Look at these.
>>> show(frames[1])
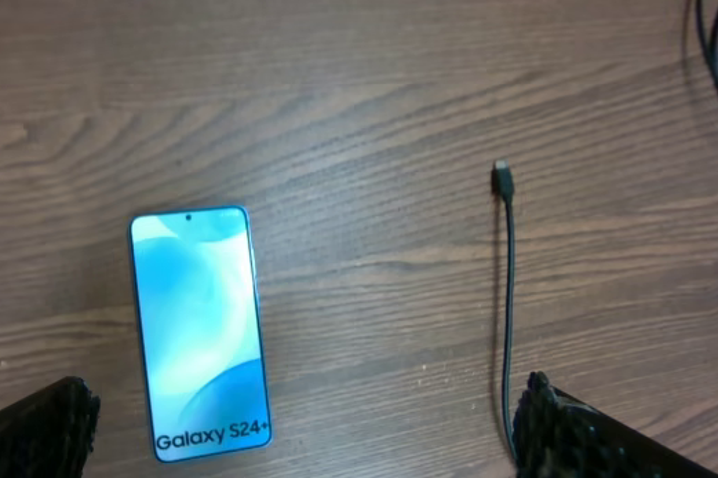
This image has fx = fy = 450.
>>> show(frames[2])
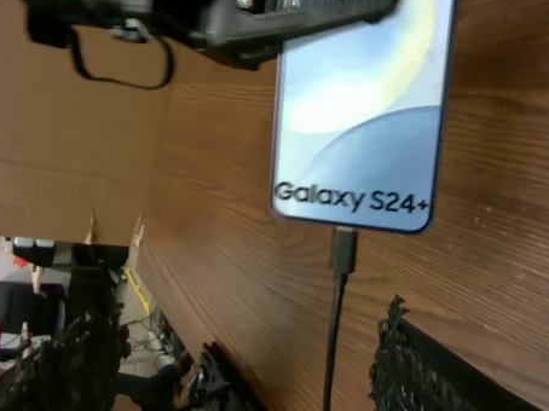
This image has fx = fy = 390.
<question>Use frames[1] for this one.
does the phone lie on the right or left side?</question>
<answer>Left.</answer>
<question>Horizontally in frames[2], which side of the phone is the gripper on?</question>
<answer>Left.</answer>
